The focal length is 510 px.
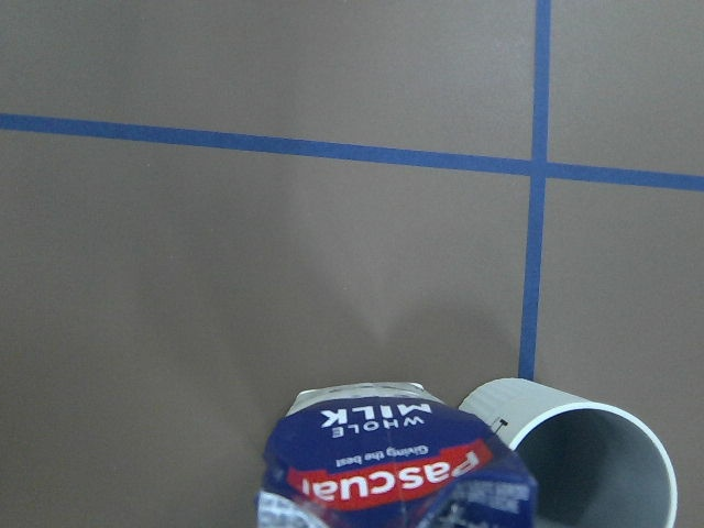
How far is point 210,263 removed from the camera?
0.31 meters

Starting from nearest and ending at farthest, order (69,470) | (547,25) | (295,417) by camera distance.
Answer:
(295,417)
(69,470)
(547,25)

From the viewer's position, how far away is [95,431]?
29.9 centimetres

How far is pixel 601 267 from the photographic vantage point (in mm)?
322

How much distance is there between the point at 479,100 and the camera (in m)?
0.32

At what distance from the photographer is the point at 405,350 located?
312 millimetres

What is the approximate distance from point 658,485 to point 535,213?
162mm

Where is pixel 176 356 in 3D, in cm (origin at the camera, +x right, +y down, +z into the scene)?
(-10.5, 5.4, 30.5)

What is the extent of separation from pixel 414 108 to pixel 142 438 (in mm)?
258

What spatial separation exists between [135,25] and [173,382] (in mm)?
219

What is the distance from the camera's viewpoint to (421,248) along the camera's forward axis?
31.6cm

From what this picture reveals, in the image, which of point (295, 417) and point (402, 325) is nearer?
point (295, 417)

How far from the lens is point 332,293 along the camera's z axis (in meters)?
0.31

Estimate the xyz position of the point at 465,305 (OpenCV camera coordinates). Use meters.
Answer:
(0.070, 0.024, 0.316)

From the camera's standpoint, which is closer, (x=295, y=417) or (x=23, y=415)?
(x=295, y=417)

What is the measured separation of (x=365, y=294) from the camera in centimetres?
31.3

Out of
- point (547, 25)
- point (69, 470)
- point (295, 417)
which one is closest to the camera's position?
point (295, 417)

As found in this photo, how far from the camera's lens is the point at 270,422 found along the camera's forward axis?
0.30 metres

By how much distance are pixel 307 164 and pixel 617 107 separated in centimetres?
20.2

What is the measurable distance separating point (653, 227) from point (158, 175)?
0.31 metres

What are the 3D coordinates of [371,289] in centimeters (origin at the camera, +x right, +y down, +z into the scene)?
(1.1, 1.4, 31.3)

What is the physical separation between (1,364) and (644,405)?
0.39 meters
